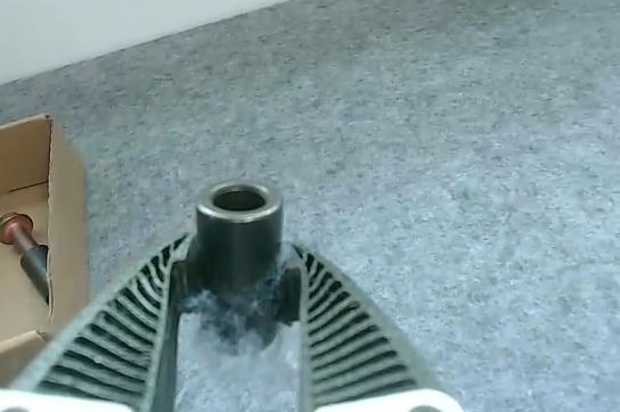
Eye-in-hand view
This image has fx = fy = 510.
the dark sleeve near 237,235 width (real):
1.8 cm
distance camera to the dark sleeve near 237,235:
10.2 cm
